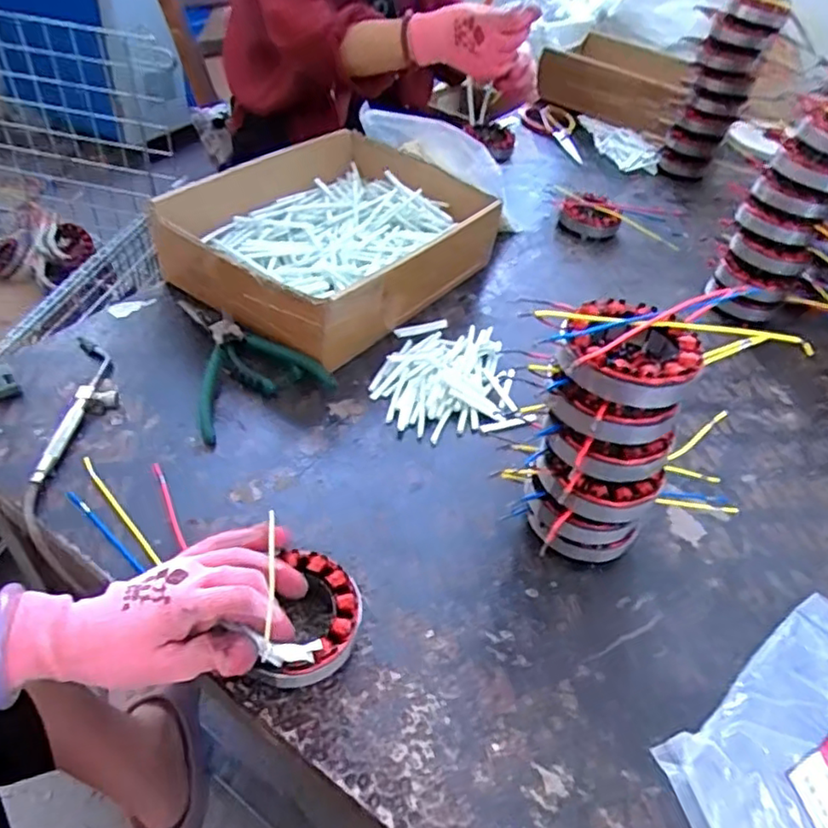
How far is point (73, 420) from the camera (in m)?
0.54
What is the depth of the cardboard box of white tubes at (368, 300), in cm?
72.9
